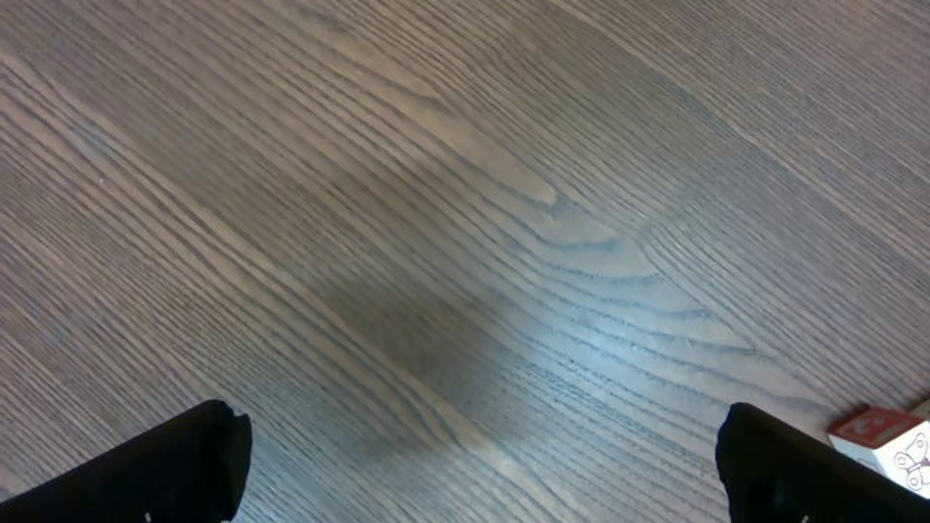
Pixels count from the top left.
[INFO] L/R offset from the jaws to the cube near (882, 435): Right by 20 cm
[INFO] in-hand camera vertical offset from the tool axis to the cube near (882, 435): Down by 10 cm
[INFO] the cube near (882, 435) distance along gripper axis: 9 cm
